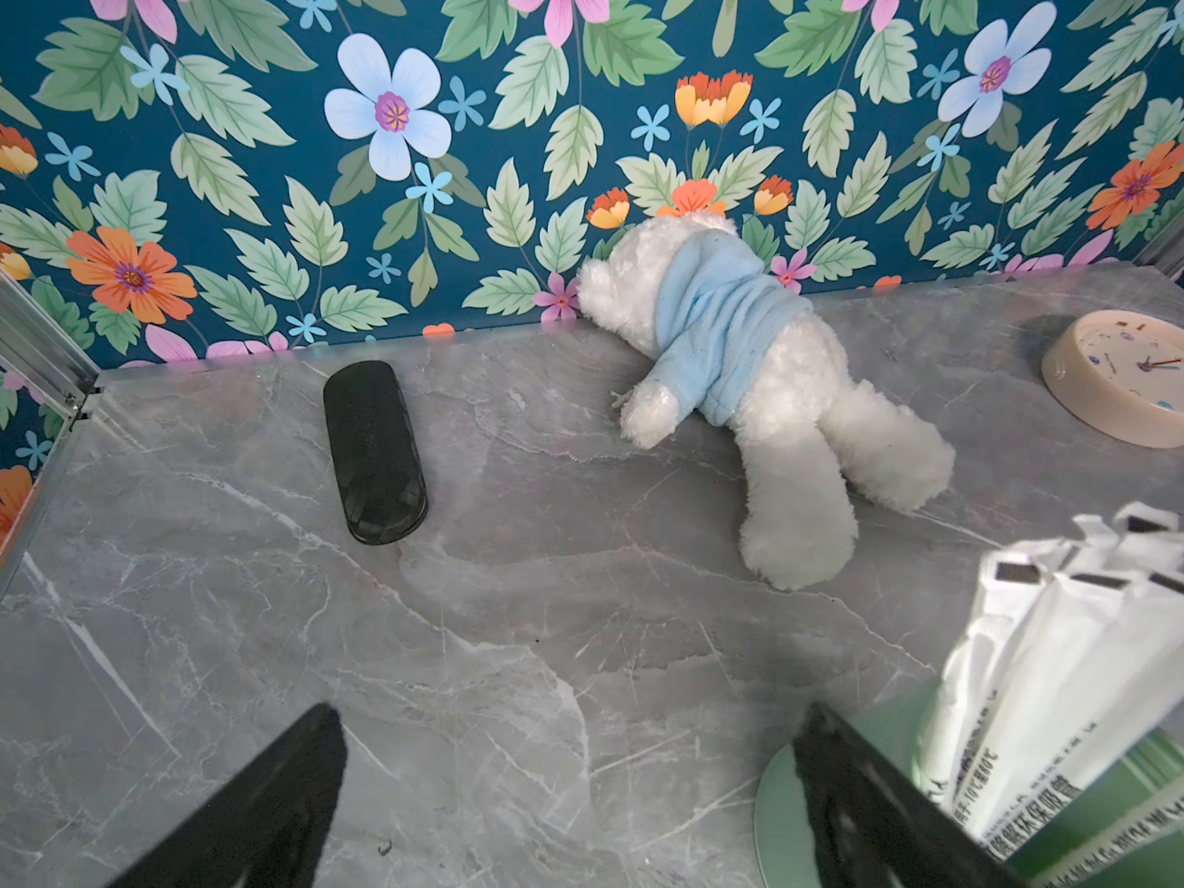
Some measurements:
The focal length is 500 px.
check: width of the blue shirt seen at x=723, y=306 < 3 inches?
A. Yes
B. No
B. No
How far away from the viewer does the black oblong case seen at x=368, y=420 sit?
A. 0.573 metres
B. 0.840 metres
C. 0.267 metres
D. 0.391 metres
D. 0.391 metres
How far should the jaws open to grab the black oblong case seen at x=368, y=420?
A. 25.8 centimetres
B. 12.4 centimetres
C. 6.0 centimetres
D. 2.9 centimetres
C. 6.0 centimetres
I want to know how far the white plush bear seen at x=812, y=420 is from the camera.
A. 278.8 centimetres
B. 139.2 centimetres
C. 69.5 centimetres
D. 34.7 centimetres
D. 34.7 centimetres
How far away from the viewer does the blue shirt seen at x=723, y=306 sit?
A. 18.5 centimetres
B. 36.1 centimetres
B. 36.1 centimetres
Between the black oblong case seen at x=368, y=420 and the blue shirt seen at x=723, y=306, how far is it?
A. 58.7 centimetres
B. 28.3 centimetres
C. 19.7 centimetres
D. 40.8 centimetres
B. 28.3 centimetres
